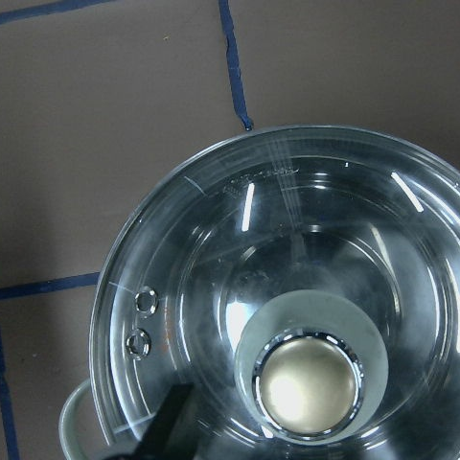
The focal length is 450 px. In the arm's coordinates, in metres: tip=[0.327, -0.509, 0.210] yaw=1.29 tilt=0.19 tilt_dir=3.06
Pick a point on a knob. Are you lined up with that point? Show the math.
Knob: at (307, 384)
Where the gripper would land: (327, 381)
Gap right in the picture ≈ -0.008 m
Gap up in the picture ≈ -0.001 m
Picture right, in the arm's axes = (cos(yaw), sin(yaw)) = (cos(1.29), sin(1.29)) = (0.277, 0.961)
Picture up, in the arm's axes = (-sin(yaw), cos(yaw)) = (-0.961, 0.277)
Move = gap right · picture right + gap up · picture up = -0.008 · (0.277, 0.961) + (-0.001) · (-0.961, 0.277) = (-0.001, -0.008) m
Target = tip + move = (0.327, -0.509) + (-0.001, -0.008) = (0.326, -0.517) m
Length of the move = √((-0.001)² + (-0.008)²) = 0.008 m
Lined up (within 0.02 m)? 0.008 < 0.02, so yes
